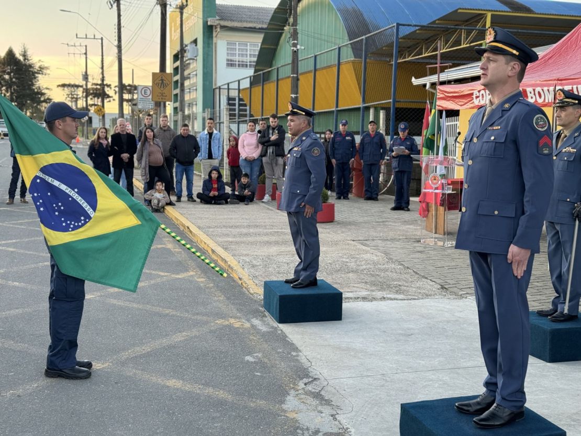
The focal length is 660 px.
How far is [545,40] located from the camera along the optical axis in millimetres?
20969

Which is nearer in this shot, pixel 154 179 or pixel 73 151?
pixel 73 151

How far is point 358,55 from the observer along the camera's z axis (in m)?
23.1

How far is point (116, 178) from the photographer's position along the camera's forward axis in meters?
15.8

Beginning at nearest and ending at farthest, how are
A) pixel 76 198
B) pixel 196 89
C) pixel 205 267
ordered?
pixel 76 198 → pixel 205 267 → pixel 196 89

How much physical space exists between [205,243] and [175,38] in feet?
170

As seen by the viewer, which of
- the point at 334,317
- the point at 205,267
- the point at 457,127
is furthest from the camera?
the point at 457,127

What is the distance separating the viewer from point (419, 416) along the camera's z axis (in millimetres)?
3443

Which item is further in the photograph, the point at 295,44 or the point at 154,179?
the point at 295,44

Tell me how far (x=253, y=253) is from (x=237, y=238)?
4.49 ft

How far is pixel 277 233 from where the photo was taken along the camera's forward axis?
11305 millimetres

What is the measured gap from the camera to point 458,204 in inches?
444

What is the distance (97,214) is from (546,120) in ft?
9.95

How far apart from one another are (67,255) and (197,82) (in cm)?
4818

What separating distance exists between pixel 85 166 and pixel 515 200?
9.65 ft

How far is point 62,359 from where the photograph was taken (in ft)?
15.2

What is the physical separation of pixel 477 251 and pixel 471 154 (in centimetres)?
52

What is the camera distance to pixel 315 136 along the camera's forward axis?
263 inches

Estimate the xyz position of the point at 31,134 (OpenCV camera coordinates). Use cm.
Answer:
(-177, -57, 455)

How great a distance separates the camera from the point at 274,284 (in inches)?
253

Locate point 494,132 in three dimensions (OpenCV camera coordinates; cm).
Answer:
(105, -44, 341)

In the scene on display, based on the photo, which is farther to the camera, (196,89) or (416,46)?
(196,89)

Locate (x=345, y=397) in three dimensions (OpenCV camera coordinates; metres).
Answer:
(0.36, 1.17, 4.32)
